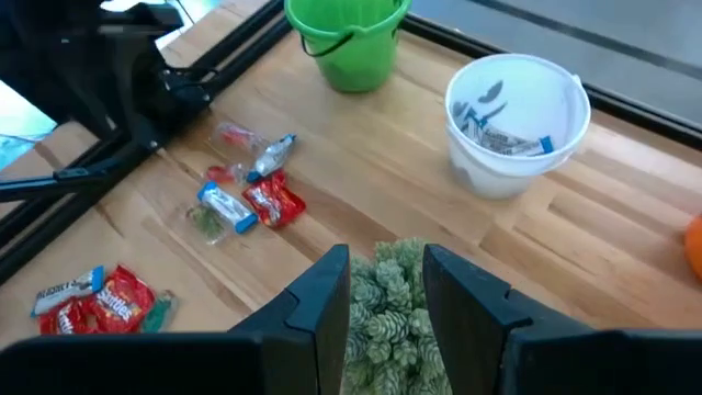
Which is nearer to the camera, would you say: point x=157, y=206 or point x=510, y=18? point x=157, y=206
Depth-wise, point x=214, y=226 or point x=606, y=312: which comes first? point x=606, y=312
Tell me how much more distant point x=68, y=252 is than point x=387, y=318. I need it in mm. 216
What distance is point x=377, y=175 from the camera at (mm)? 488
